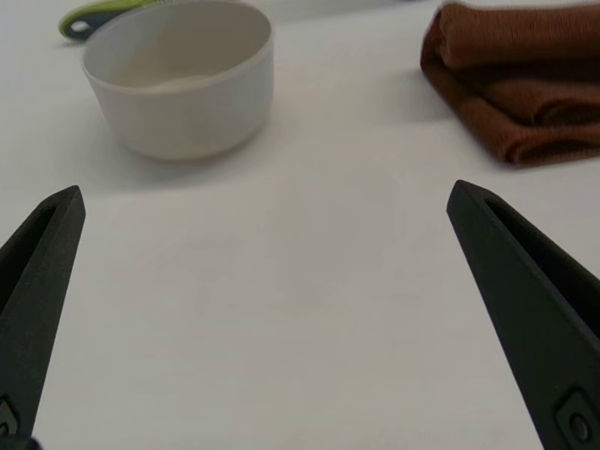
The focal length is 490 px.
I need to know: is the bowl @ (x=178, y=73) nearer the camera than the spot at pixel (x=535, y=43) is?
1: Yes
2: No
2
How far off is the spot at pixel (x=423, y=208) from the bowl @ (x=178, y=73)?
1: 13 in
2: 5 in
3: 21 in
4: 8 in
4
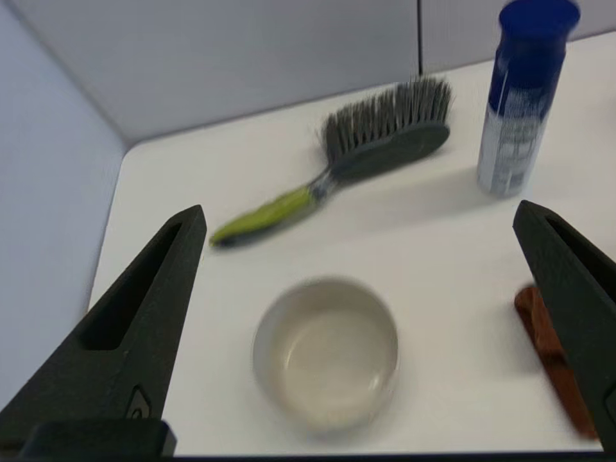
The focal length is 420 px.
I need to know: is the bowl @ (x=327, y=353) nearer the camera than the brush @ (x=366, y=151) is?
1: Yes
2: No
1
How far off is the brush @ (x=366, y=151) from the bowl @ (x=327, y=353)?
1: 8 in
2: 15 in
1
